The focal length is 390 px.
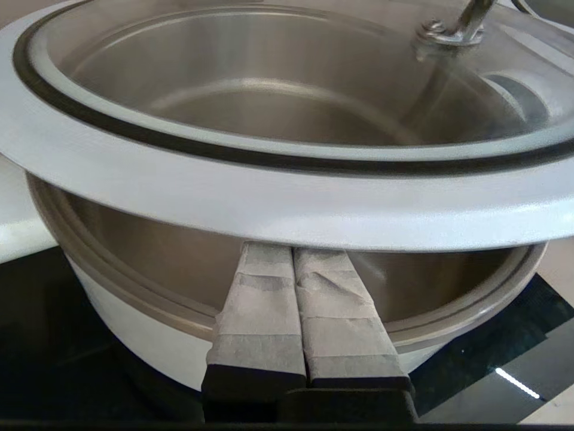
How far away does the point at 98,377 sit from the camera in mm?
235

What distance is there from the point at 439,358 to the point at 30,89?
0.972 ft

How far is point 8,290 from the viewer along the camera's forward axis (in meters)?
0.257

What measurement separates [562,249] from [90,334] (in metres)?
0.419

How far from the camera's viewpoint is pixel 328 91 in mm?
392

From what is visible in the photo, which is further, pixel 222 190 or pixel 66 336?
pixel 66 336

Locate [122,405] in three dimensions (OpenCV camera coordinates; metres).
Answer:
(-0.101, 0.116, 0.228)

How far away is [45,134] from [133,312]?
8.2 centimetres

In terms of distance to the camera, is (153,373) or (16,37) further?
(153,373)

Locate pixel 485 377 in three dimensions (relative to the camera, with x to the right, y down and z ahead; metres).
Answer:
(0.141, 0.116, 0.287)

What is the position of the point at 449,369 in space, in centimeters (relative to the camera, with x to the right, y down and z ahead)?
(11.5, 11.0, 28.6)

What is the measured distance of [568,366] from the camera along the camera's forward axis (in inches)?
12.10

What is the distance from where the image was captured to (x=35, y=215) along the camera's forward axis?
19.8 cm

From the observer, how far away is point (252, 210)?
104mm

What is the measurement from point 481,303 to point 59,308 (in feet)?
0.844

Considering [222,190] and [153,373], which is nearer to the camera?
[222,190]

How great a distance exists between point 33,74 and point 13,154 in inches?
1.95

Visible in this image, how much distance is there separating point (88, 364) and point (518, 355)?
307 mm

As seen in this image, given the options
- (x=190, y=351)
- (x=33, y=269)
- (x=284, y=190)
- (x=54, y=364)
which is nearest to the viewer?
(x=284, y=190)

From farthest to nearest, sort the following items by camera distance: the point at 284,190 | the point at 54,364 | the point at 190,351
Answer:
the point at 54,364 > the point at 190,351 > the point at 284,190

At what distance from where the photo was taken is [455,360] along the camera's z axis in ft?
0.956

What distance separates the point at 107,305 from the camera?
0.183 m

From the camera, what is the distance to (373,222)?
10.4 cm
